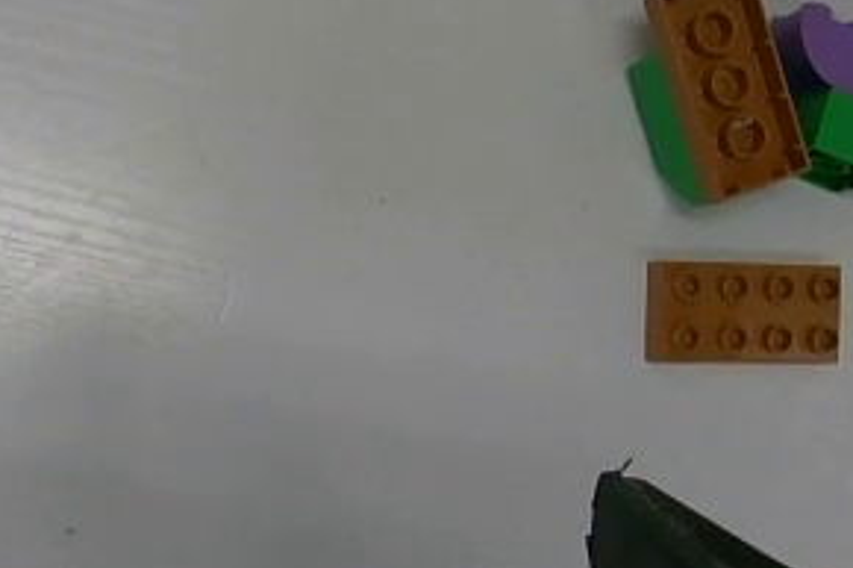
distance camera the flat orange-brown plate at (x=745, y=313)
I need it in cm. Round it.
Looks like 36 centimetres.

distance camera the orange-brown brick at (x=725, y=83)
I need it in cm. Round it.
Looks like 34 centimetres.

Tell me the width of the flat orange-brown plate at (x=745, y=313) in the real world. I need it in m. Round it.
0.03 metres or so.

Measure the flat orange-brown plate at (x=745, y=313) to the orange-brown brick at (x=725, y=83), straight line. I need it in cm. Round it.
7 centimetres

